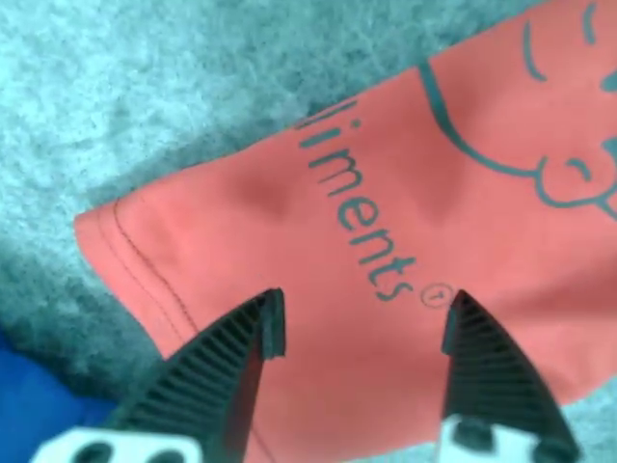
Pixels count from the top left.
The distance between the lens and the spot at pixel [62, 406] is 150 millimeters.
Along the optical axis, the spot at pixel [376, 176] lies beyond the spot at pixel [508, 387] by 47 millimeters.
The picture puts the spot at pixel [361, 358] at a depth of 171 millimeters.
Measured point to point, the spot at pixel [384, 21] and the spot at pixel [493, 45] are 31 millimeters apart.
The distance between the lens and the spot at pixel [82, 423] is 152 millimeters.
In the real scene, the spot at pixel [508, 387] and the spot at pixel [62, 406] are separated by 142 millimeters, point to point.
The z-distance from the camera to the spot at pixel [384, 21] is 121 millimeters.
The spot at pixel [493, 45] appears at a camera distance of 120 millimeters.
